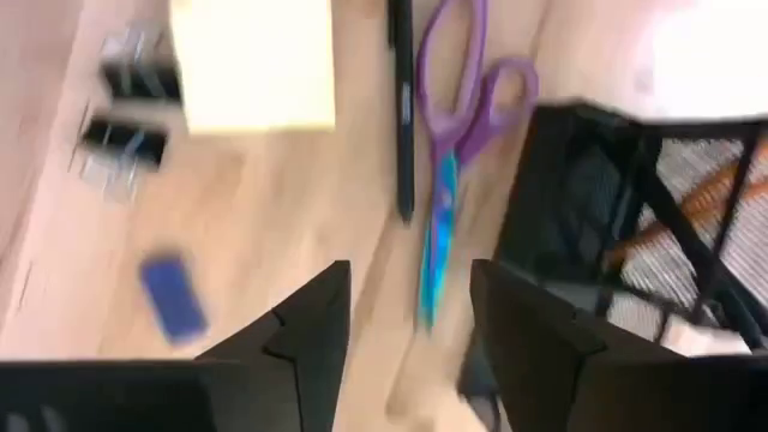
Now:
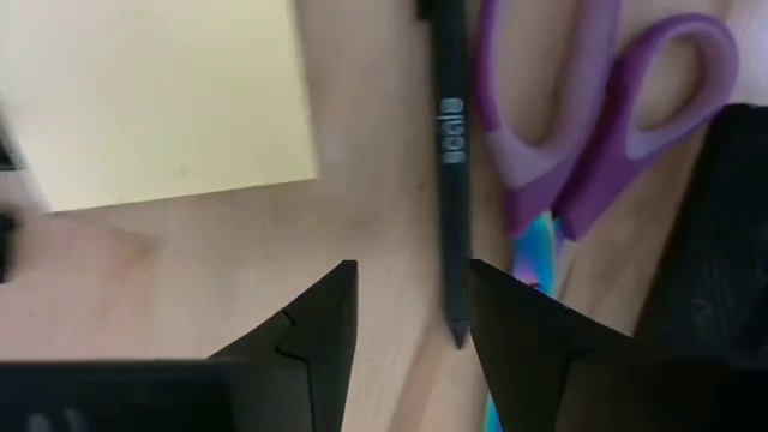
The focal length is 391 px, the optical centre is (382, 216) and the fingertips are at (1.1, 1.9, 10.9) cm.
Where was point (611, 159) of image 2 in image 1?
[481, 125]
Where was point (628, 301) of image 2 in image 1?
[496, 209]
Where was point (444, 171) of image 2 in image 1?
[401, 125]
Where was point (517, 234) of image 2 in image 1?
[437, 162]
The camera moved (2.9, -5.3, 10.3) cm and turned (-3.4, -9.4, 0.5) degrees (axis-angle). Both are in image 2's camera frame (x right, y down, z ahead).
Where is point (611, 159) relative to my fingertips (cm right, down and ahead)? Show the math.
Same point in image 1: (481, 125)
Lens distortion: small
Without the rotation = (481, 125) rotated by (3.4, 9.4, -0.5) degrees = (554, 93)
Shift in y = 93 − 159 = -66 px
Pixels from centre = 93 − 216 = -123 px
Depth = (focal length × move down − pixels from centre × move ahead) / shift = (391 × (-5.3) − (-123) × 10.3) / (-66) = (-2072.3 − (-1266.9)) / (-66) = -805.4 / (-66) = 12.2 cm
Right of the camera = (x − centre x) × depth / focal length = (611 − 382) × 12.2 / 391 = 7.1 cm
Down from the camera = (y − centre y) × depth / focal length = (159 − 216) × 12.2 / 391 = -1.8 cm
Offset = (right, down, depth) − fingertips = (7.1, -1.8, 12.2) − (1.1, 1.9, 10.9) = (6.0, -3.7, 1.3) cm
If I closed now, would that point be between the fingertips? no
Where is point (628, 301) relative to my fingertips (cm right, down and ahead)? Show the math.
Same point in image 1: (496, 209)
Lens distortion: small
Without the rotation = (496, 209) rotated by (3.4, 9.4, -0.5) degrees = (570, 183)
Shift in y = 183 − 301 = -118 px
Pixels from centre = 183 − 216 = -33 px
Depth = (focal length × move down − pixels from centre × move ahead) / shift = (391 × (-5.3) − (-33) × 10.3) / (-118) = (-2072.3 − (-339.9)) / (-118) = -1732.4 / (-118) = 14.7 cm
Right of the camera = (x − centre x) × depth / focal length = (628 − 382) × 14.7 / 391 = 9.2 cm
Down from the camera = (y − centre y) × depth / focal length = (301 − 216) × 14.7 / 391 = 3.2 cm
Offset = (right, down, depth) − fingertips = (9.2, 3.2, 14.7) − (1.1, 1.9, 10.9) = (8.1, 1.3, 3.8) cm
If I closed now, would that point be between the fingertips? no
